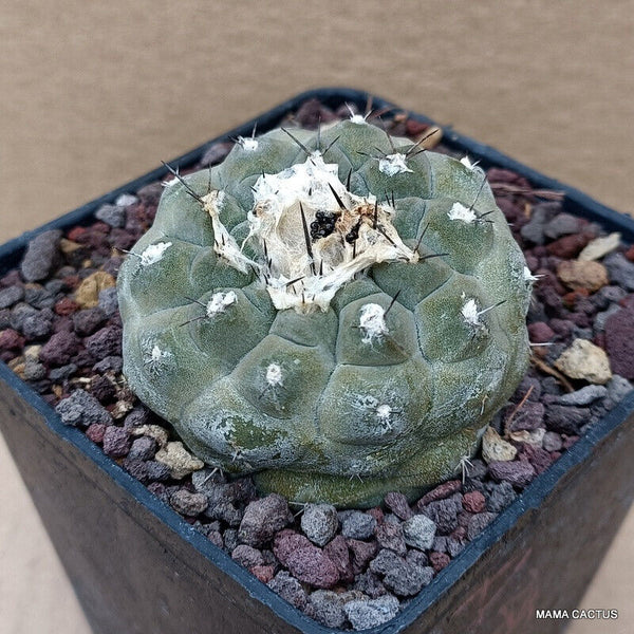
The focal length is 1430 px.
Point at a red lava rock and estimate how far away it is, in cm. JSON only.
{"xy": [263, 520], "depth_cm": 18.4}
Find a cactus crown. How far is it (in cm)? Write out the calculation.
Location: (328, 312)
Endpoints: (122, 309), (524, 318)
Size in pixels = √((524 - 122)² + (318 - 309)²) = 402 px
True size ≈ 5.0 cm
Distance = focal length · true size / size in pixels = 1430 · 5.0 / 402 = 17.8 cm
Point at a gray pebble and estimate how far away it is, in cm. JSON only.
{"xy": [82, 410], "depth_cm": 19.6}
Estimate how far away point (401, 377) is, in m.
0.171
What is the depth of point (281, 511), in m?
0.185
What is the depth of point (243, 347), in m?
0.174
